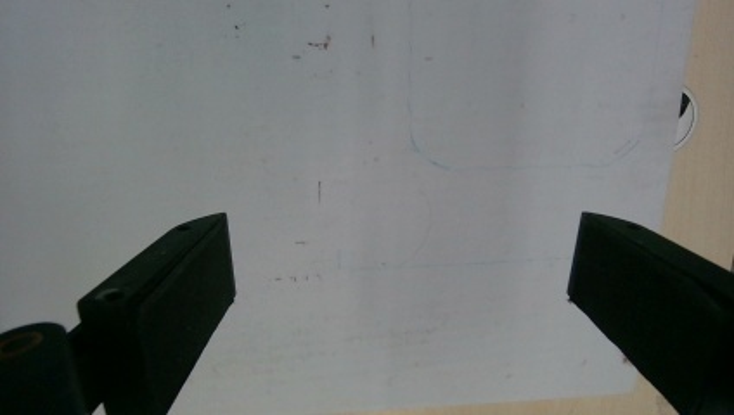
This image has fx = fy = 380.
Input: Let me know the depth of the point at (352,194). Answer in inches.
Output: Roughly 10.5 in.
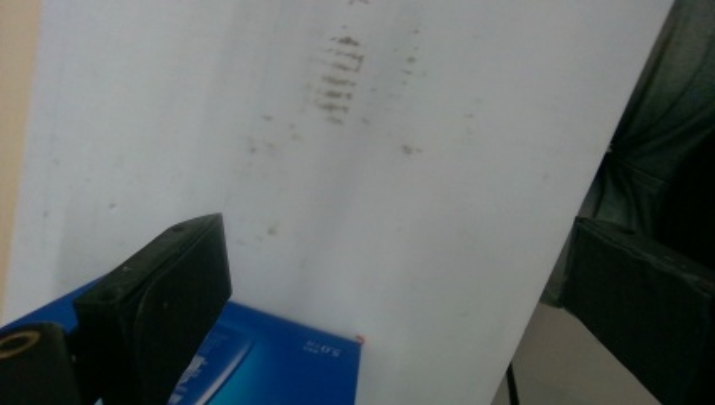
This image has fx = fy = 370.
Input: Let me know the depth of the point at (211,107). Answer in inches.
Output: Roughly 12.7 in.
